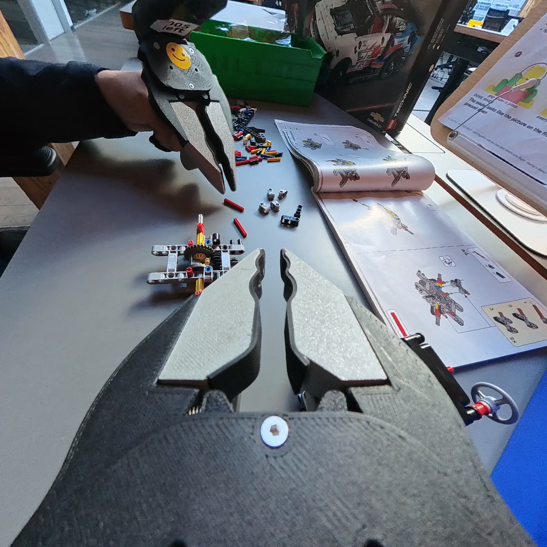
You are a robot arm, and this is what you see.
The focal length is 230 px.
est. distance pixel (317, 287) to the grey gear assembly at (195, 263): 150mm
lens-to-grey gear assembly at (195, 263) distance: 217mm
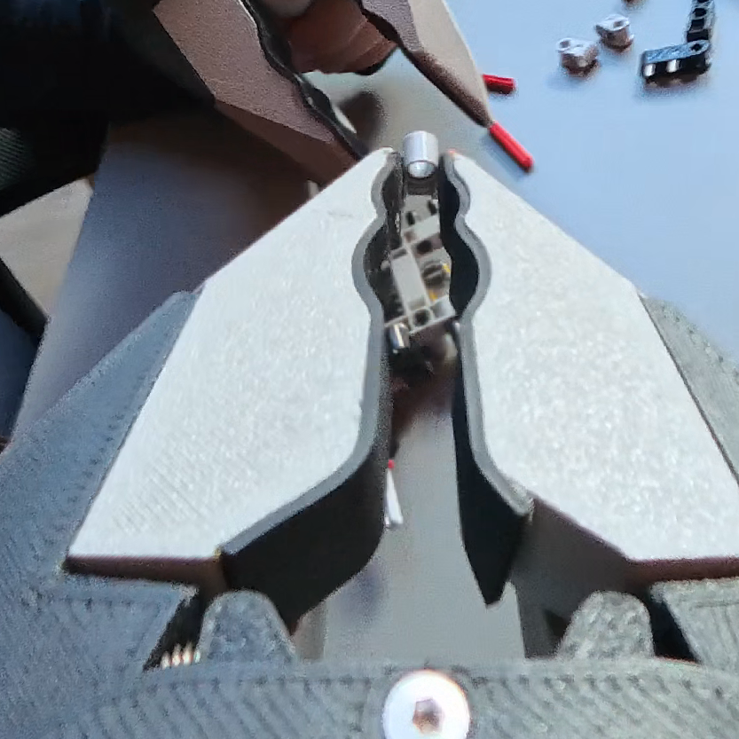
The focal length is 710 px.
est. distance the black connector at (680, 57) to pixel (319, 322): 198mm
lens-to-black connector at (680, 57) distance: 221mm
